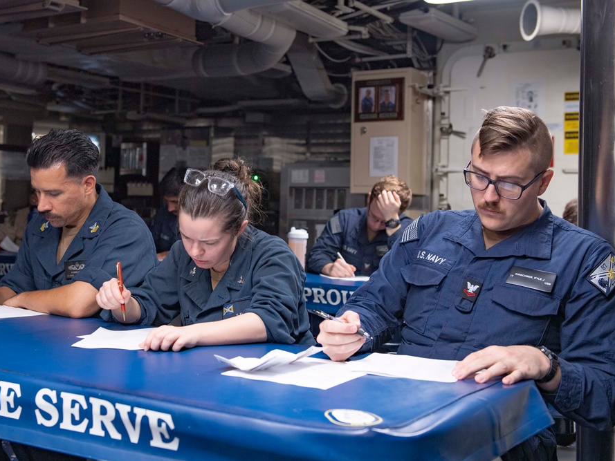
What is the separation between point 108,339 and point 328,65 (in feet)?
17.1

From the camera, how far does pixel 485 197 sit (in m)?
1.93

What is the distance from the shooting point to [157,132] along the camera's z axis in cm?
891

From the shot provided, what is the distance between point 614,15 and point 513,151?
0.54m

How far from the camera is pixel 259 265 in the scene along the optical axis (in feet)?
7.40

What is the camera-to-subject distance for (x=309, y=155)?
779cm

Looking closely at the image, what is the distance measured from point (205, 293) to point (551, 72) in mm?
4209

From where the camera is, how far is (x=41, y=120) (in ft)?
29.3

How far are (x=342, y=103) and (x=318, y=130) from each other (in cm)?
69

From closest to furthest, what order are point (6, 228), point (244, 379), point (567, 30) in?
point (244, 379) < point (567, 30) < point (6, 228)

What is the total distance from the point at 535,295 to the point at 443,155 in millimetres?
4376

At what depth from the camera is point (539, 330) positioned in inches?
73.5

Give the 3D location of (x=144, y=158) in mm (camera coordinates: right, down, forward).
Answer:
(-2148, -947, 8809)

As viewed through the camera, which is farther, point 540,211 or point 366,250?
point 366,250

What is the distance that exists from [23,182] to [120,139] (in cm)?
137

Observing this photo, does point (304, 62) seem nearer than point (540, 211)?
No

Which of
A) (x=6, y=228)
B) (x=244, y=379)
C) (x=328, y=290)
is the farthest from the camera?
(x=6, y=228)

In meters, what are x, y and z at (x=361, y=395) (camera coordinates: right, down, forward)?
(0.11, 0.34, 1.38)

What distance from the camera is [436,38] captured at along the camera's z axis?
6184 millimetres

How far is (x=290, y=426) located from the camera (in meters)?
1.17

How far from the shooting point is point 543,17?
4.83 m

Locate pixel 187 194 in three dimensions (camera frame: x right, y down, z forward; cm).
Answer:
(-40, -12, 222)

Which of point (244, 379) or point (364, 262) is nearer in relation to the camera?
point (244, 379)
